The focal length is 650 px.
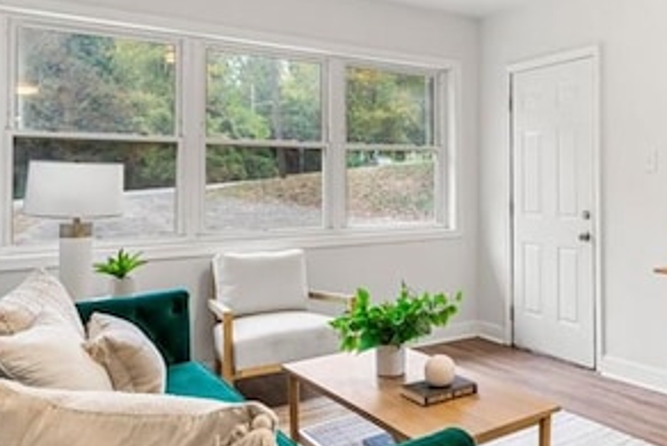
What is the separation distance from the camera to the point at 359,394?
2.37 m

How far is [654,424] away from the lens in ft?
9.68

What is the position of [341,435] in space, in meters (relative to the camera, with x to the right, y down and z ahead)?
(0.07, 0.97, 3.09)

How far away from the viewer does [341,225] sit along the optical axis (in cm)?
449

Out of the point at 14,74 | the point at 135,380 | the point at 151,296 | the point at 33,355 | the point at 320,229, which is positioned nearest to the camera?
the point at 33,355

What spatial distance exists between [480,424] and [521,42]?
315 cm

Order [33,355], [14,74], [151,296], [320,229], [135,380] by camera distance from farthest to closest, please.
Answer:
[320,229] > [14,74] > [151,296] > [135,380] > [33,355]

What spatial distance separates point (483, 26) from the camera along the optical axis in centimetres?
475

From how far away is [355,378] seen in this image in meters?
2.54

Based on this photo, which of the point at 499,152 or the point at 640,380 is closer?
the point at 640,380

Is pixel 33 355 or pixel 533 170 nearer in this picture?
pixel 33 355

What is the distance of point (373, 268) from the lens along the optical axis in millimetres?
4524

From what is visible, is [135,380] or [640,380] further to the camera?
[640,380]

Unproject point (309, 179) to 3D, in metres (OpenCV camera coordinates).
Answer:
(-0.12, -0.30, 4.43)

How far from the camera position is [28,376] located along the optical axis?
5.53 ft

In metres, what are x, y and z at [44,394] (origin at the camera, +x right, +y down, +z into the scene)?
(-0.43, 0.26, 1.15)

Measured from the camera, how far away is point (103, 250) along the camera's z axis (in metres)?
3.88

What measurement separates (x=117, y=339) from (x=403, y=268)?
108 inches

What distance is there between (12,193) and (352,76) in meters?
2.08

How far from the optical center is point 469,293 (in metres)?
4.90

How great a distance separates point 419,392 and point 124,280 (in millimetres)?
1813

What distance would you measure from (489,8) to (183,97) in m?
2.16

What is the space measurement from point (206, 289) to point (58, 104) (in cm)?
127
